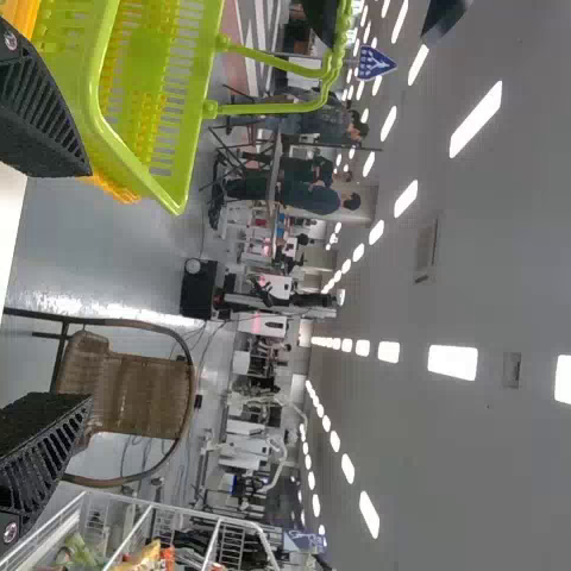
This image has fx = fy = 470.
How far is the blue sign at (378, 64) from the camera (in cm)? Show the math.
Physical size ≈ 46.9 cm
Edge pixels: (360, 62), (396, 67)
Size in the image = √((396 − 360)² + (67 − 62)²) = 36 px
Depth = focal length × physical size ÷ size in the image = 470 × 46.9 ÷ 36 = 612.3 cm
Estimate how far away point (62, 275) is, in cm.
221.1
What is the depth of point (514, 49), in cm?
406.1
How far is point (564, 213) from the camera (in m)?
3.006
